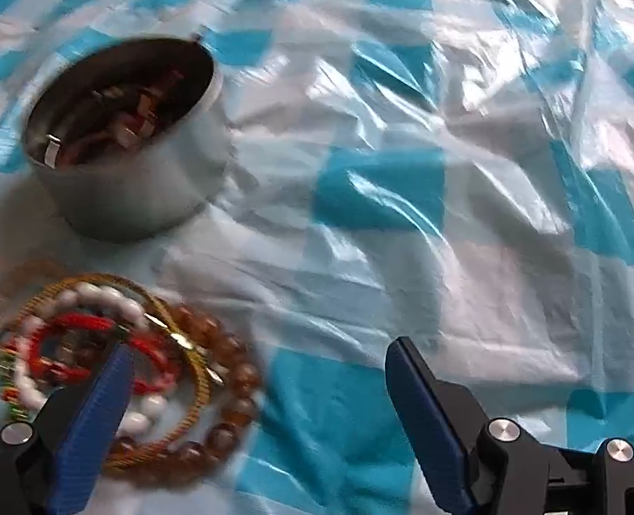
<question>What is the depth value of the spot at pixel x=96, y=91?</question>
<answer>19.6 centimeters.</answer>
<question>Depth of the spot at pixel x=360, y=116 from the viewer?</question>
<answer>22.1 centimeters.</answer>
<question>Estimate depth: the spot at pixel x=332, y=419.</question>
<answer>13.6 centimeters.</answer>
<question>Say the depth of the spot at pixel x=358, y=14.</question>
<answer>28.9 centimeters.</answer>
